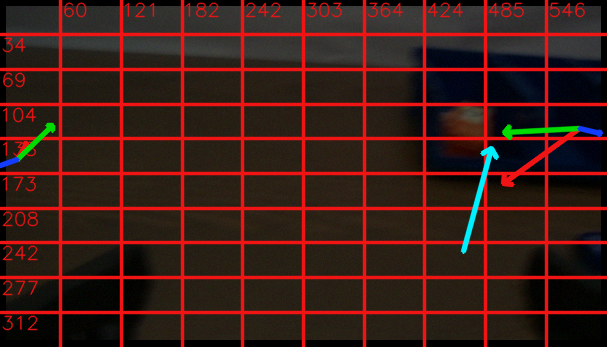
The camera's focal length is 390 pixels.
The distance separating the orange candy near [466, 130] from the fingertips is 0.327m.
